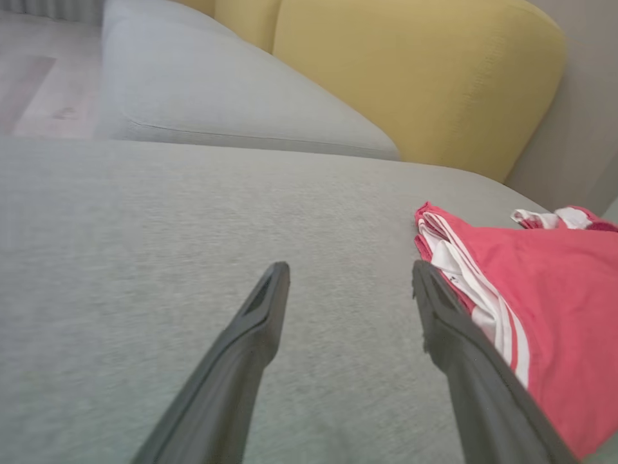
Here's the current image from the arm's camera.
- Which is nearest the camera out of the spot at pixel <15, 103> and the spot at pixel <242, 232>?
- The spot at pixel <242, 232>
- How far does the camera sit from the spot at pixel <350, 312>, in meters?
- About 0.178 m
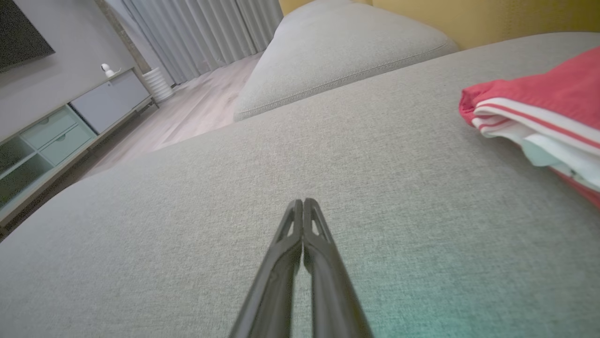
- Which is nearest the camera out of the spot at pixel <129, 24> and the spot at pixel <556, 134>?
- The spot at pixel <556, 134>
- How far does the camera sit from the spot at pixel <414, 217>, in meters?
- About 0.146 m
